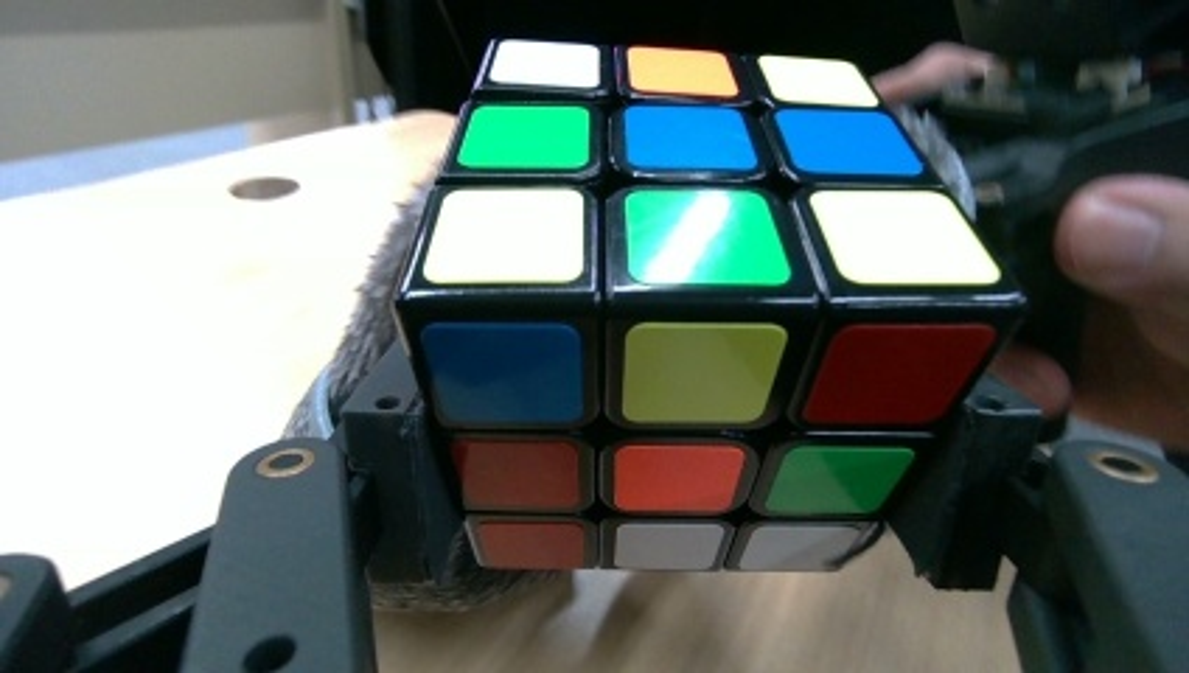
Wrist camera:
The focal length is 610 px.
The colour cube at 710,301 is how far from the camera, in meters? Somewhere near 0.06 m.
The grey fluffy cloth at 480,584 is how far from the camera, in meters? Somewhere near 0.16 m.
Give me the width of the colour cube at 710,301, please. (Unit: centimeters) Maybe 7 cm.
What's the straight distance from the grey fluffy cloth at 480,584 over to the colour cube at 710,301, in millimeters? approx 123 mm
